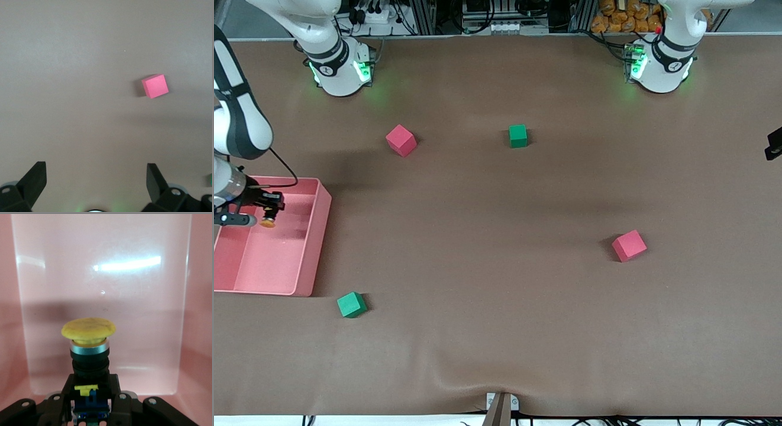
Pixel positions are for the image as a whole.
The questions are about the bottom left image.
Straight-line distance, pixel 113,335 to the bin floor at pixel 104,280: 7.4 centimetres.
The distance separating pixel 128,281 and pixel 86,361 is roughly 13.3 centimetres.
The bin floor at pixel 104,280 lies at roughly 21.9 centimetres from the camera.
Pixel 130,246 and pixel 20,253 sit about 13.8 centimetres from each other.
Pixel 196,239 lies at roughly 19.3 centimetres from the camera.
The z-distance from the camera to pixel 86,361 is 12.1 centimetres.
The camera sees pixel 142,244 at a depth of 20.9 centimetres.
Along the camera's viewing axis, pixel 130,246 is 21.0 centimetres out.
